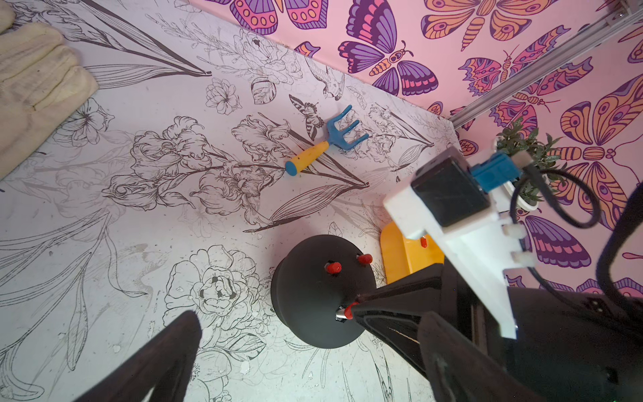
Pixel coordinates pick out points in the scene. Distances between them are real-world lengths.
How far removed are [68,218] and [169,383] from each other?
0.247m

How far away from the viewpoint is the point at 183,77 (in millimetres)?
340

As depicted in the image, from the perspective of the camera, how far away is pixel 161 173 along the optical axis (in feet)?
0.927

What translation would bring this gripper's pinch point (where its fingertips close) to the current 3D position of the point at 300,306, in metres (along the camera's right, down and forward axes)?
(-0.010, 0.049, 0.124)

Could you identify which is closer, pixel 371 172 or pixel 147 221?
pixel 147 221

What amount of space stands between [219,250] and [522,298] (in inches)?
11.25

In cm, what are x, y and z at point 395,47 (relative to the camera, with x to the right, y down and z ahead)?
(20.6, -34.2, 54.7)

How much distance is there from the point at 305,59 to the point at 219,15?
18.0cm

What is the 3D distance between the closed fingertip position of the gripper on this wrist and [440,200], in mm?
85

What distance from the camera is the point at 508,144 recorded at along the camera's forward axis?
486 millimetres

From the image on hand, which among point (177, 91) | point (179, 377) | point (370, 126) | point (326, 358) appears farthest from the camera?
point (370, 126)

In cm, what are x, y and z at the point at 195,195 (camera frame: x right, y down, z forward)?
(-14.9, -0.2, 29.3)

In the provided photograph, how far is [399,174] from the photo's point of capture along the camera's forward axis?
1.746 ft

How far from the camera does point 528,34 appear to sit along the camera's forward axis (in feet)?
1.827

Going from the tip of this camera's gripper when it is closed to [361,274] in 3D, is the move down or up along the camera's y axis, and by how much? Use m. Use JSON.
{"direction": "down", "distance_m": 0.026}

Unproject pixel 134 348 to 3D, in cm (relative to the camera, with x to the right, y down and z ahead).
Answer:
(-17.1, 13.9, 22.0)

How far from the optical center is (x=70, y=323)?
0.204 m

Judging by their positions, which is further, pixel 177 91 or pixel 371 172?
pixel 371 172

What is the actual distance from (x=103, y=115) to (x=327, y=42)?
0.447 metres

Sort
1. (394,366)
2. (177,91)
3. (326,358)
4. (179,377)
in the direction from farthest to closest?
(394,366)
(177,91)
(326,358)
(179,377)

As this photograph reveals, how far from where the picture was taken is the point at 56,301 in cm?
20.4

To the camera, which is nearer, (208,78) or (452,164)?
(452,164)

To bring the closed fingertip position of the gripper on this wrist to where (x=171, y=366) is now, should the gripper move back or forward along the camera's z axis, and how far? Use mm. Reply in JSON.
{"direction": "back", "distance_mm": 19}

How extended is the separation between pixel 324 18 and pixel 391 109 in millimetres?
270

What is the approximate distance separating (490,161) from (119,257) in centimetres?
32.4

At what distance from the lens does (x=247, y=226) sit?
31.4 centimetres

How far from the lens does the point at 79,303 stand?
211mm
